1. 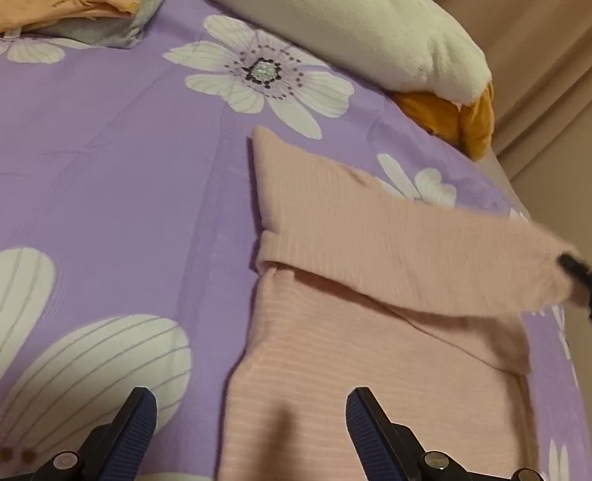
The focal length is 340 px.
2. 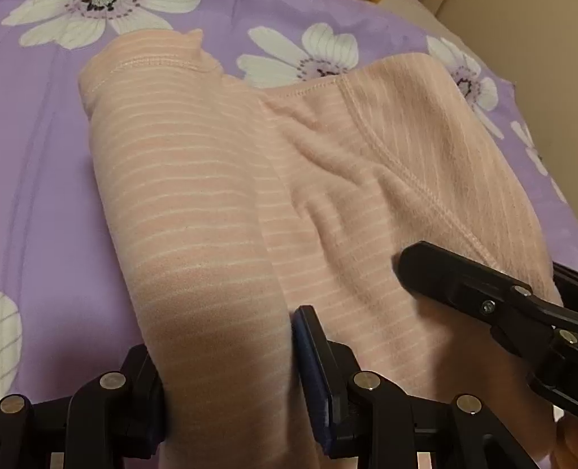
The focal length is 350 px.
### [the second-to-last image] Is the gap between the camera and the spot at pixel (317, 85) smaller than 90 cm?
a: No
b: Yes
b

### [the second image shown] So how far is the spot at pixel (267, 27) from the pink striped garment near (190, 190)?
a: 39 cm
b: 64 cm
a

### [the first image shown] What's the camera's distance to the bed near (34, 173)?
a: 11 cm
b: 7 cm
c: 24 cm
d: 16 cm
d

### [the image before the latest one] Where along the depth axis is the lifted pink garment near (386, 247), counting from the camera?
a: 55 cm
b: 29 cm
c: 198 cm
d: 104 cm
b

